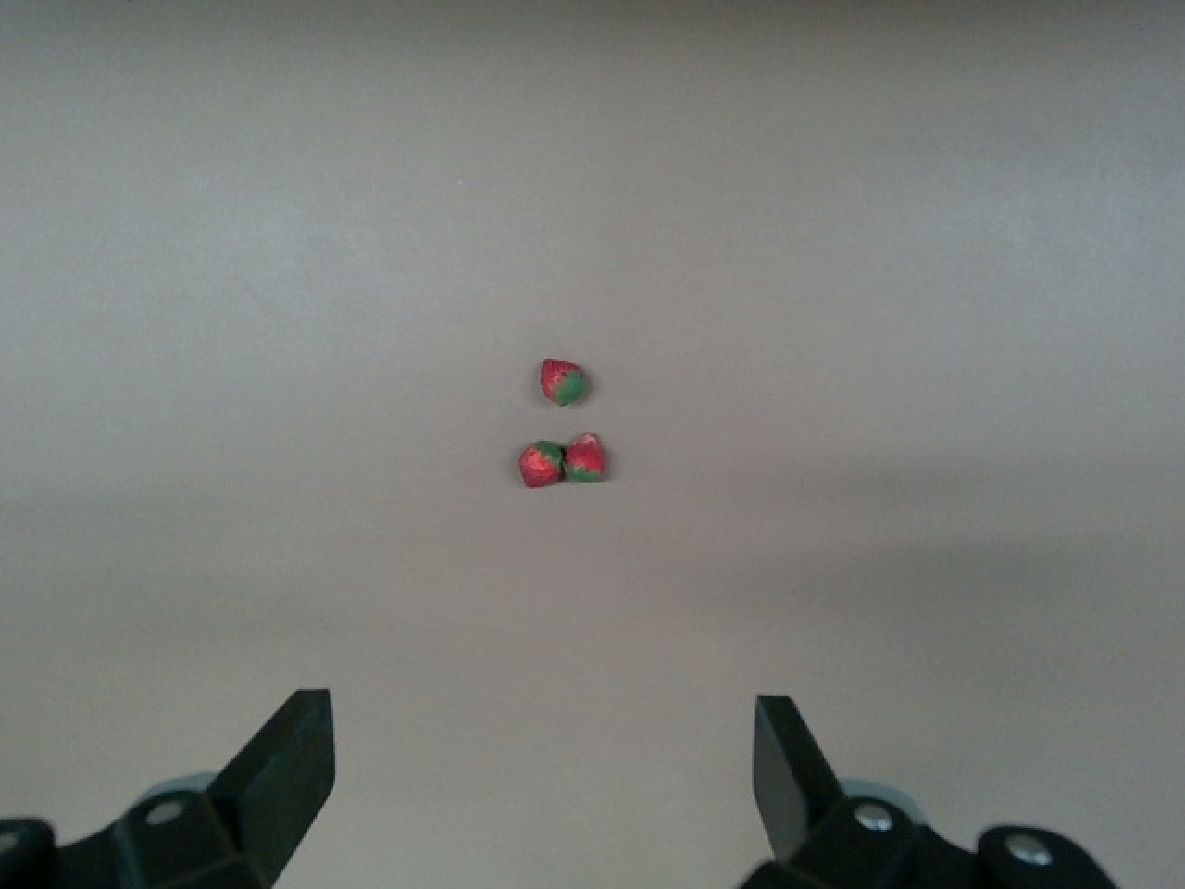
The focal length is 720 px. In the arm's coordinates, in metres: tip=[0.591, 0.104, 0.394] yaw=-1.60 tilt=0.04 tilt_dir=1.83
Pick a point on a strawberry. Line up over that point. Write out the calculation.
Strawberry: at (586, 462)
Where the gripper would land: (597, 464)
Offset right in the image ≈ -0.008 m
Offset up in the image ≈ 0.002 m
Image right, in the arm's axes = (cos(yaw), sin(yaw)) = (cos(-1.60), sin(-1.60)) = (-0.029, -1.000)
Image up, in the arm's axes = (-sin(yaw), cos(yaw)) = (1.000, -0.029)
Move = offset right * image right + offset up * image up = -0.008 * (-0.029, -1.000) + 0.002 * (1.000, -0.029) = (0.002, 0.008) m
New position = tip + move = (0.591, 0.104) + (0.002, 0.008) = (0.593, 0.112) m
Distance to move = sqrt(0.002^2 + 0.008^2) = 0.008 m
Lined up to begin with (within 0.02 m)? 0.008 < 0.02, so yes
